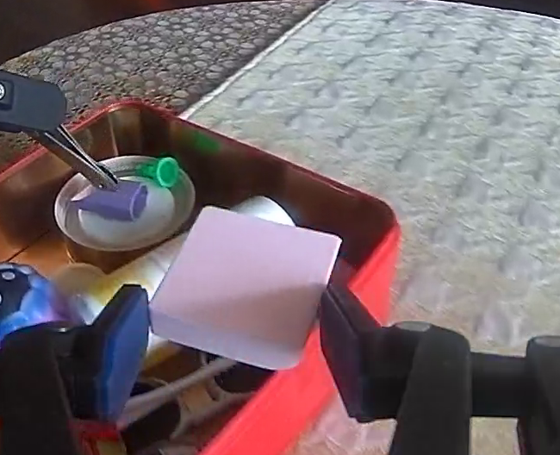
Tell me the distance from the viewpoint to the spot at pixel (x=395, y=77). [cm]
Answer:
48.8 cm
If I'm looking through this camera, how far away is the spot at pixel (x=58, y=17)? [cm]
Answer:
173.0 cm
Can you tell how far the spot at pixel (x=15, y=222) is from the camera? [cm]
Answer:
32.8 cm
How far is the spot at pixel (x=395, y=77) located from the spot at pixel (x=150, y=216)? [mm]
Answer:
248 mm
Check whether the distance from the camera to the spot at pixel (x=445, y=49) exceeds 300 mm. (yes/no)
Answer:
Yes
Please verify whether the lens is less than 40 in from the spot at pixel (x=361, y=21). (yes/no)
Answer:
Yes
